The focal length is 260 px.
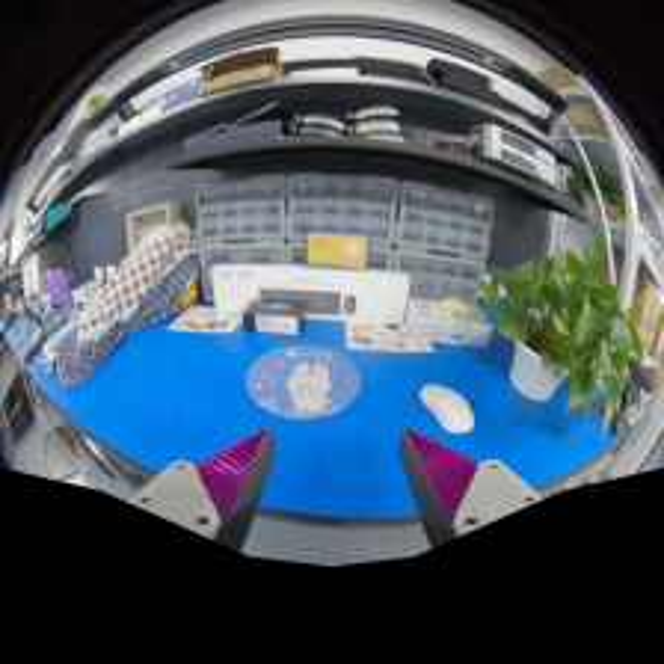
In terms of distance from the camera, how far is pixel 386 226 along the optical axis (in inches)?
24.54

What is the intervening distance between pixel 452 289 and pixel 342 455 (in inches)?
22.50

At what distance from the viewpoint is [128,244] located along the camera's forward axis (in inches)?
29.88

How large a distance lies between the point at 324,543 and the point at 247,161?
142.6 centimetres

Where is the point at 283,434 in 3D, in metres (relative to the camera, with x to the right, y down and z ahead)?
(-0.074, 0.153, 0.360)

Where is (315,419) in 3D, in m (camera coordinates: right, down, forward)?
(-0.027, 0.138, 0.389)

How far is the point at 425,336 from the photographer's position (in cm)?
60.5

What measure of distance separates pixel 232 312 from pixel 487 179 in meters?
0.83

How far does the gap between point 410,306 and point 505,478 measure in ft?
1.95

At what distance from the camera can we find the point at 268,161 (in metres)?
0.69

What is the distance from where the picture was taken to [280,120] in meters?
0.44

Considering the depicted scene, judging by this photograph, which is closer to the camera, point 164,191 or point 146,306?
point 146,306

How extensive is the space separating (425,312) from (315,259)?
29.7 cm

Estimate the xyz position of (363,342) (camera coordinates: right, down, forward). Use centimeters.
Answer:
(7.0, 2.6, 59.9)

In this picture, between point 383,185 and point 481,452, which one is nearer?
point 481,452

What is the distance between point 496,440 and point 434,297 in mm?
466

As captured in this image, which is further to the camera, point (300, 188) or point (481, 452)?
point (300, 188)

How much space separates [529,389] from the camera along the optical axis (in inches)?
16.17

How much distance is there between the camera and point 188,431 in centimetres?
33.8

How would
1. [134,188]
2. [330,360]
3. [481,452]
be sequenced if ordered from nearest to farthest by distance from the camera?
[481,452], [330,360], [134,188]

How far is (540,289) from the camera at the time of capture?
0.31 meters

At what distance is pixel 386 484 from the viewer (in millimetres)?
288

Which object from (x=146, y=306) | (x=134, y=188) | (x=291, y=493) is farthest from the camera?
(x=134, y=188)
